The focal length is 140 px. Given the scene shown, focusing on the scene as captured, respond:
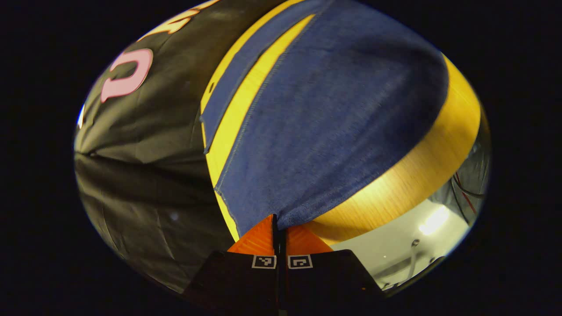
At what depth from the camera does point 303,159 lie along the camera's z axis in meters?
0.12

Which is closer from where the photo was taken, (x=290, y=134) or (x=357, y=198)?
(x=357, y=198)

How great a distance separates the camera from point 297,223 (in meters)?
0.12

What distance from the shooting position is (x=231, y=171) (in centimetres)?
22.5

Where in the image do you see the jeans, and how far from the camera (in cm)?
(325, 127), 10.9 cm

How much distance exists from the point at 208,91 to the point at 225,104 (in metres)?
0.30

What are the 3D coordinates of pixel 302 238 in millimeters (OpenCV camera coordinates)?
(17, 68, 92)

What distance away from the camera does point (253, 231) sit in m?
0.10

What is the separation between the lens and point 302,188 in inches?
4.83

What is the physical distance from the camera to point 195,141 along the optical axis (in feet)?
2.09

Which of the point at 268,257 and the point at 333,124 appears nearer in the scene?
the point at 268,257

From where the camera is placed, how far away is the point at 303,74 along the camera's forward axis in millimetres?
123

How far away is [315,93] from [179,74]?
0.60 metres

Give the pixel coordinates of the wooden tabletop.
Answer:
[421, 171]

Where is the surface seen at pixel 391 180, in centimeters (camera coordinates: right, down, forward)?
(7.7, 1.5, 7.4)

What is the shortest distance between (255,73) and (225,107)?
111 millimetres

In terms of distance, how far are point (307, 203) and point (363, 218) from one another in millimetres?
51

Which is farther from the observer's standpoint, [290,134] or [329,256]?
[290,134]

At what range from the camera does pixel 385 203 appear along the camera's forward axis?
3.00 inches
